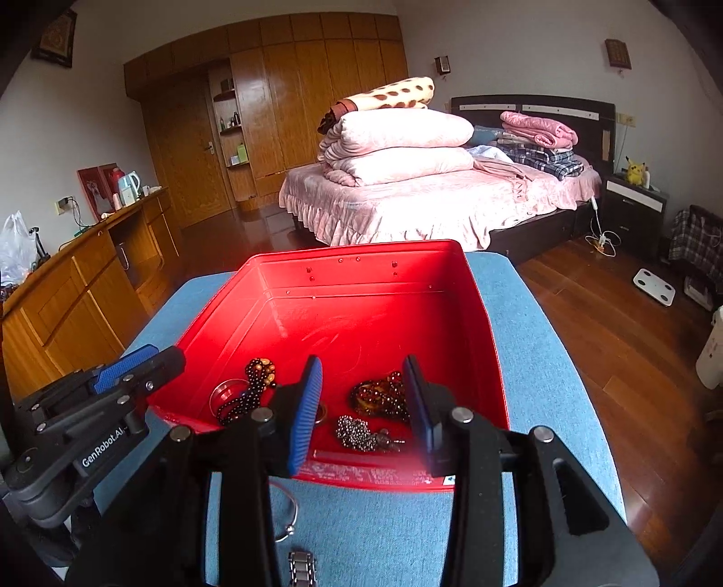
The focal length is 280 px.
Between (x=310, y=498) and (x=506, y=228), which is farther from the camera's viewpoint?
(x=506, y=228)

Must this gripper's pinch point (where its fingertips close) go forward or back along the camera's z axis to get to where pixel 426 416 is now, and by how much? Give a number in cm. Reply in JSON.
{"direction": "back", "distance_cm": 5.1}

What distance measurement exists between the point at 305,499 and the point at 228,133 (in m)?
3.742

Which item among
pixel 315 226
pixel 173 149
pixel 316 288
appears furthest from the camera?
pixel 173 149

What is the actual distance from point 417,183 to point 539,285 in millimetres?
763

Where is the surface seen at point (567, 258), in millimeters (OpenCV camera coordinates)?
(1213, -226, 1301)

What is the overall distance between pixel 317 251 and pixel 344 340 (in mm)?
107

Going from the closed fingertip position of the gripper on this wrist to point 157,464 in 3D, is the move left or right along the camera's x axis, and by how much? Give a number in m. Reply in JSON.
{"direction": "left", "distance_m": 0.057}

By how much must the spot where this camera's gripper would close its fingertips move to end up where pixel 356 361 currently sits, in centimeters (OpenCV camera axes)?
(-0.6, 2.4, 12.8)

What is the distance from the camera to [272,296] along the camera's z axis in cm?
36.2

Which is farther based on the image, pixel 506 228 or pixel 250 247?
pixel 250 247

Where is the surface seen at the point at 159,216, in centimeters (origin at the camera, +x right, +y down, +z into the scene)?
(-158.2, -62.7, 168.0)

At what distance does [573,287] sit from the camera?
1.090 m

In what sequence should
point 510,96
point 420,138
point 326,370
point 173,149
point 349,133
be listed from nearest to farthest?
point 326,370
point 349,133
point 420,138
point 510,96
point 173,149

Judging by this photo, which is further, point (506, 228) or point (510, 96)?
point (510, 96)

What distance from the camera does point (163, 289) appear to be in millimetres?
1391

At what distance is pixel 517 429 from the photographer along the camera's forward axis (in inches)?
6.66

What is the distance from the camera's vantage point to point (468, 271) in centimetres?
23.2

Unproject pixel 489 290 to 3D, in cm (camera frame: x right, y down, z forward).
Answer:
(15.8, -0.8, 31.9)

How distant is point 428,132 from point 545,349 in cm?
111.2

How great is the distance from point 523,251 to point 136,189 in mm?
2479

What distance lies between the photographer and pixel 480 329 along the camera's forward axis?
0.190 metres

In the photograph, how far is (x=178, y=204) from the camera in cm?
310.5

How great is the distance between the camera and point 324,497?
15.2cm

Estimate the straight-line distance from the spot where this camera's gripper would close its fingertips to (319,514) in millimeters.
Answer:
113

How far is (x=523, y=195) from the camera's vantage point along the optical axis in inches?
42.72

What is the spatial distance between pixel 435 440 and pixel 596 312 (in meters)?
1.343
